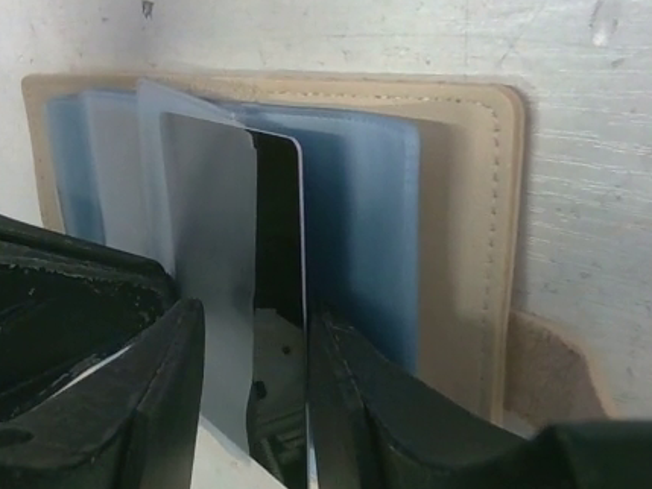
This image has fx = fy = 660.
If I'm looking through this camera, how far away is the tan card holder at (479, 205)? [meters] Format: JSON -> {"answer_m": 0.123}
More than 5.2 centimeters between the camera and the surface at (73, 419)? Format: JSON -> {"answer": true}
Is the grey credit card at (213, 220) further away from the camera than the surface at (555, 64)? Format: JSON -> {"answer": true}
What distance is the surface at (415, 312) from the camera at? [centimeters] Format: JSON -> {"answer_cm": 13.7}
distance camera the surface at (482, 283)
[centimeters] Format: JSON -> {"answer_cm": 12.7}
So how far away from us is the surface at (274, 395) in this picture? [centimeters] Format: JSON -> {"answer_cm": 16.1}
